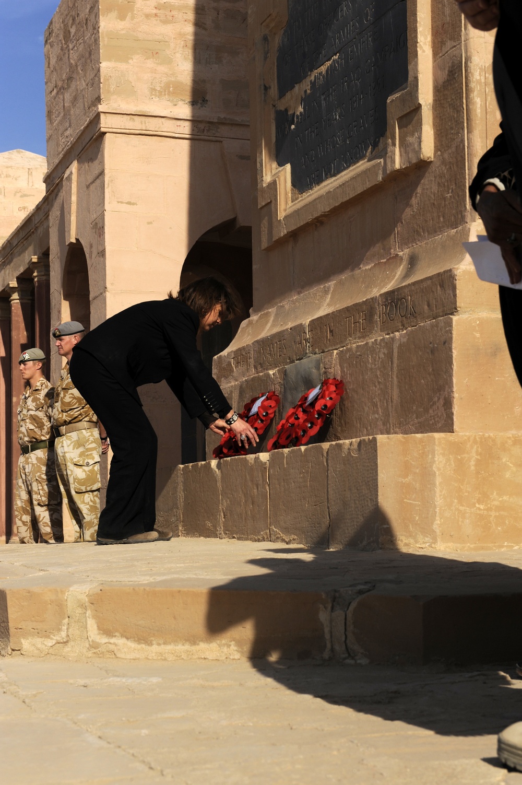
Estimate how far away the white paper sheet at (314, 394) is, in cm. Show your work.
Opposite edges: (322, 385), (306, 401)
Physical size ~ 13.7 cm
Size in pixels = sqrt((322 - 306)**2 + (401 - 385)**2) = 23 px
Focal length ~ 1020 px
Distance from the camera = focal length * physical size / size in pixels = 1020 * 13.7 / 23 = 607.6 cm
